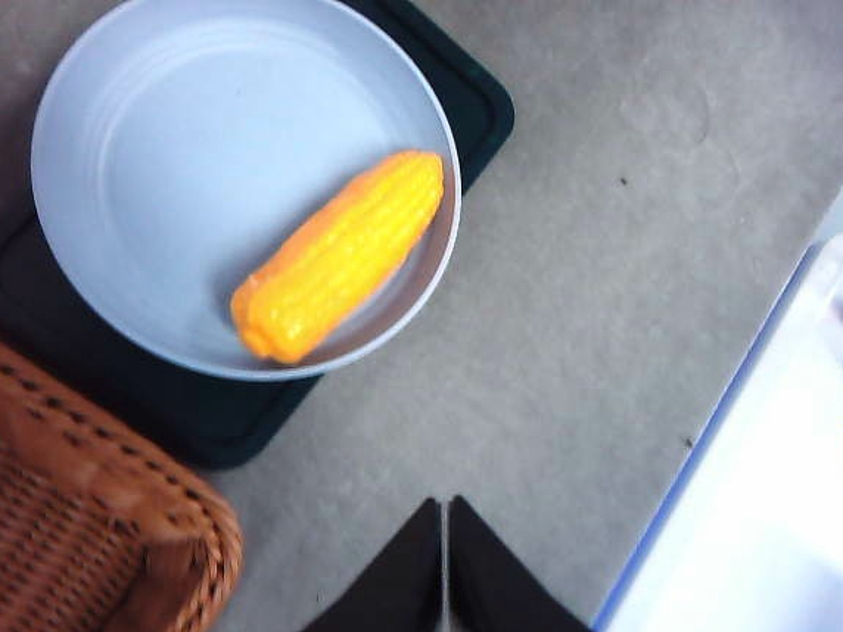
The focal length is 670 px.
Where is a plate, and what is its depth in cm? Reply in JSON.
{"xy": [201, 124], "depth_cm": 35.3}
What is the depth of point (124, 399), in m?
0.33
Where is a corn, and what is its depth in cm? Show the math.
Position in the image: (335, 261)
Edges: (247, 346), (439, 159)
Apparent span = sqrt((439 - 247)^2 + (346 - 159)^2) = 268 px
True span: about 13.9 cm
Depth = focal length * true span / apparent span = 670 * 13.9 / 268 = 34.8 cm
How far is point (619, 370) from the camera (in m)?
0.40
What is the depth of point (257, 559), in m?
0.34
